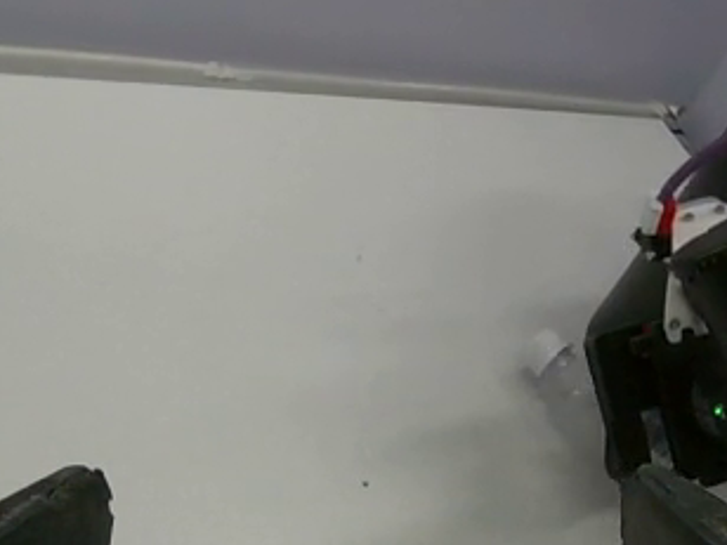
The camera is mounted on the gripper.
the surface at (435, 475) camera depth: 56.9 centimetres
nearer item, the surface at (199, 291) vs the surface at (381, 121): the surface at (199, 291)
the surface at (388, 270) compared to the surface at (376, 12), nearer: the surface at (388, 270)
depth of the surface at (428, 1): 83.3 centimetres
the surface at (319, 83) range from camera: 83.2 centimetres
